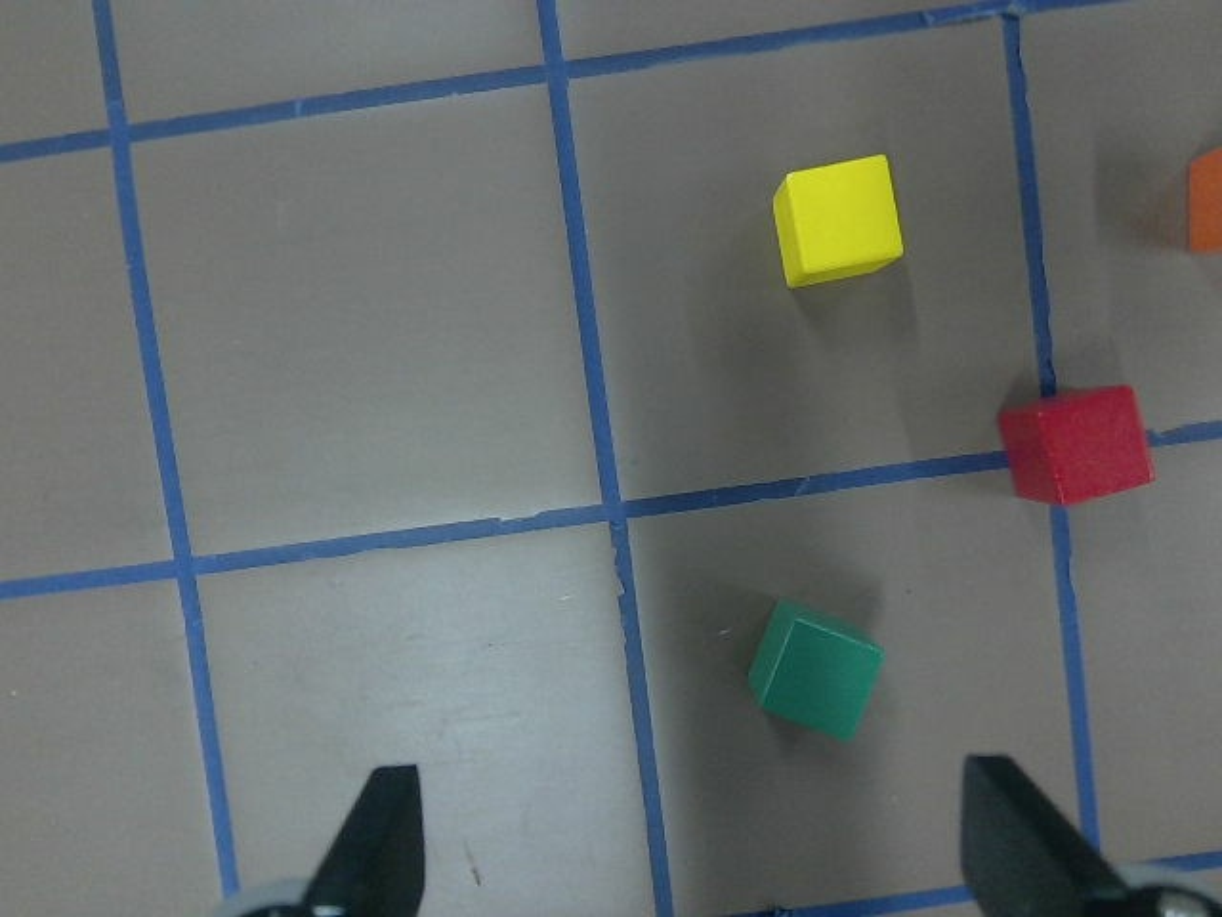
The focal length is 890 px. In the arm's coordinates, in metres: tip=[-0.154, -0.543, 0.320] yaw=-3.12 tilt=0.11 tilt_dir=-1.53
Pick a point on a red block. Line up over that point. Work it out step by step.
Red block: at (1075, 444)
Where the gripper would land: (646, 564)
Offset right in the image ≈ 0.208 m
Offset up in the image ≈ 0.061 m
Image right, in the arm's axes = (cos(yaw), sin(yaw)) = (cos(-3.12), sin(-3.12)) = (-1.000, -0.022)
Image up, in the arm's axes = (-sin(yaw), cos(yaw)) = (0.022, -1.000)
Move = offset right * image right + offset up * image up = 0.208 * (-1.000, -0.022) + 0.061 * (0.022, -1.000) = (-0.207, -0.066) m
New position = tip + move = (-0.154, -0.543) + (-0.207, -0.066) = (-0.361, -0.609) m
Length of the move = sqrt((-0.207)^2 + (-0.066)^2) = 0.217 m
Already lined up (within 0.02 m)? 0.217 >= 0.02, so no
